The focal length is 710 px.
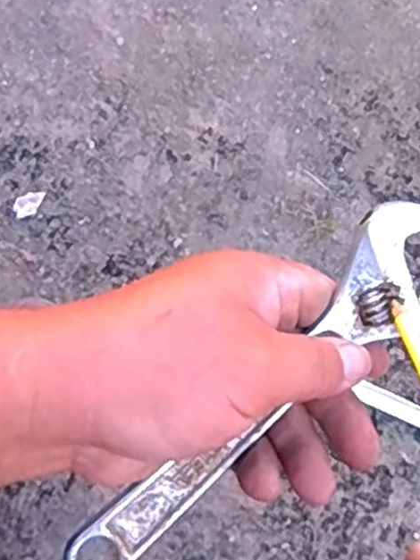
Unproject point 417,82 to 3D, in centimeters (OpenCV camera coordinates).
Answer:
(22.8, -21.6, 75.0)

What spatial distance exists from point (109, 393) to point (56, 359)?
20 mm

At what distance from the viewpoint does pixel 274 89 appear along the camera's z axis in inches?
29.77

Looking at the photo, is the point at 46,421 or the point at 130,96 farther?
the point at 130,96

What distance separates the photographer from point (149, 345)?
0.240 metres

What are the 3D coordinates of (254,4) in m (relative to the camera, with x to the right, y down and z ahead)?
(0.048, -0.305, 0.763)

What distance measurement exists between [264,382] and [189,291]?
40mm

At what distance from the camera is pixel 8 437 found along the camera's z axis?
242 millimetres

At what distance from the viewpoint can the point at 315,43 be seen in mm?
757

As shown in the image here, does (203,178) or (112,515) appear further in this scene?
(203,178)

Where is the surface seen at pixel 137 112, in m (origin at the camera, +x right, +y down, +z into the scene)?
(-0.078, -0.180, 0.758)

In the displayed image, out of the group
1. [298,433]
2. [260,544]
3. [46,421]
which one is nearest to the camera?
[46,421]

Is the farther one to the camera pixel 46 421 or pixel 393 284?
pixel 393 284

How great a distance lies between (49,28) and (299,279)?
0.599m

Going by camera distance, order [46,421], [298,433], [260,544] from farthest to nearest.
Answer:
[260,544]
[298,433]
[46,421]

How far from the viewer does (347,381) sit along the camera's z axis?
28.2 centimetres

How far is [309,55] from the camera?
75.6 centimetres

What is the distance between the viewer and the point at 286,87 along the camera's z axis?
2.476 ft

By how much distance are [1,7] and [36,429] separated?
0.659m

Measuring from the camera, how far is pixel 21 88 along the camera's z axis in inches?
30.15

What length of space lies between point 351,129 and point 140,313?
560mm

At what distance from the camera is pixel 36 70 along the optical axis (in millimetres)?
767

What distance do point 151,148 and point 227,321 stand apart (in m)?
0.536
